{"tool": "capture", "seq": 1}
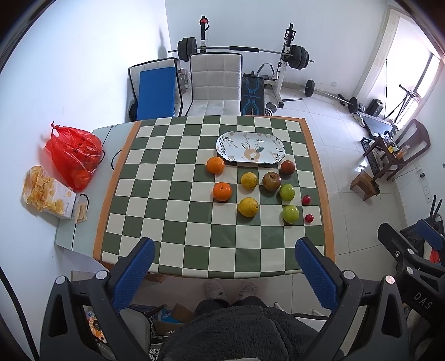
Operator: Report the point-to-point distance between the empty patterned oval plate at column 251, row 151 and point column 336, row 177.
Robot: About 1.307 m.
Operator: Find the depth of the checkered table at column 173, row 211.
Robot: About 0.542 m.
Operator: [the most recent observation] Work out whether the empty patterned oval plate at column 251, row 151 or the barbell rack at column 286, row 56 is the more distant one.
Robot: The barbell rack.
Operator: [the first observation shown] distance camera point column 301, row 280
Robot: About 1.030 m.
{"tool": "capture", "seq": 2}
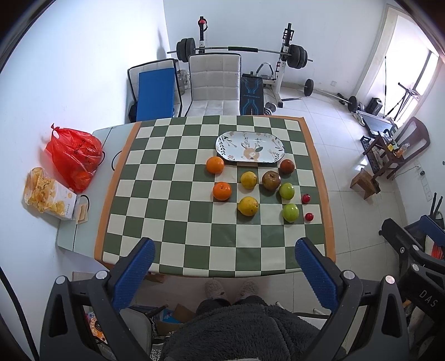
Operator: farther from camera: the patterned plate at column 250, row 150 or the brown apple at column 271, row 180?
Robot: The patterned plate.
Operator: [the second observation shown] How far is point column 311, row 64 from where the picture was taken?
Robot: About 1.721 m.
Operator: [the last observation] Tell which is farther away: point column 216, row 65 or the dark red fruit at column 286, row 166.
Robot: Point column 216, row 65.
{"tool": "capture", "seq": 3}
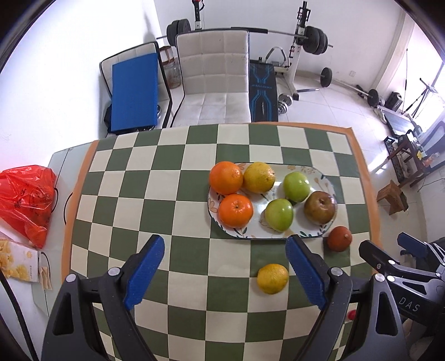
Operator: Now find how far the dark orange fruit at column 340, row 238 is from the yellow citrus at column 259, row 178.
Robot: About 0.197 m.
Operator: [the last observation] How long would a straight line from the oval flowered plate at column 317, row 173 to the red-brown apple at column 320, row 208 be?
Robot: About 0.102 m.
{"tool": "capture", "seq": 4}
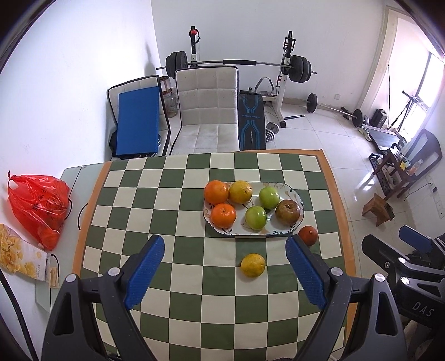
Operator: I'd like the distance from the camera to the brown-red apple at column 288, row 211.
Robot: About 0.384 m.
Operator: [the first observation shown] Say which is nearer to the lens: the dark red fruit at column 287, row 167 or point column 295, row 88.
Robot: The dark red fruit at column 287, row 167.
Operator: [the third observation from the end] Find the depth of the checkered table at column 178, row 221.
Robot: About 0.529 m.
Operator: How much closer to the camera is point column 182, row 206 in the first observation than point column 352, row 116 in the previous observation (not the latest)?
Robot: 0.870 m.
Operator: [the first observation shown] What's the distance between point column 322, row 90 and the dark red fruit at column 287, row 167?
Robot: About 2.518 m.
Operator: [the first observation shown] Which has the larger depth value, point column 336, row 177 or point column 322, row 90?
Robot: Point column 322, row 90.
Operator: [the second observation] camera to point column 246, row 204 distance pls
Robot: About 0.506 m.
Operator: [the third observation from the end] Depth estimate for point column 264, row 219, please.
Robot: About 0.533 m.
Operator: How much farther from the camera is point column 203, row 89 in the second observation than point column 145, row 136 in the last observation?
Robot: 0.267 m.
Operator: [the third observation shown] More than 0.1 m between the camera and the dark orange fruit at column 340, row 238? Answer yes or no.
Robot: Yes.
